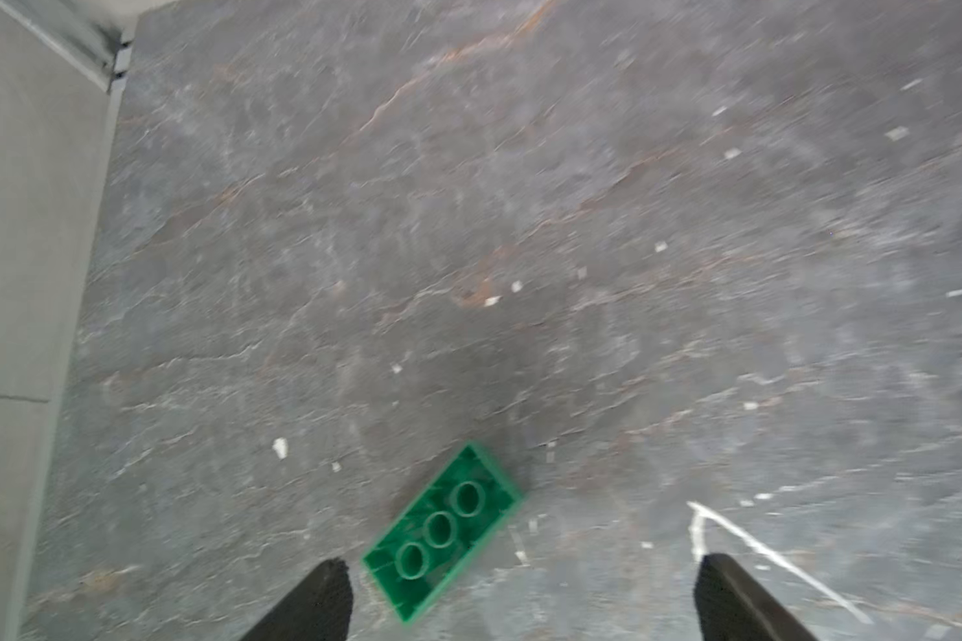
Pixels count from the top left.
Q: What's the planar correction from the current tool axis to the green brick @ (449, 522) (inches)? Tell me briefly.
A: Shift 1.2 inches to the left and 2.2 inches down.
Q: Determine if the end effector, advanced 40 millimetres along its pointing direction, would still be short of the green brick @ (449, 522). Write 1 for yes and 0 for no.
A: 1
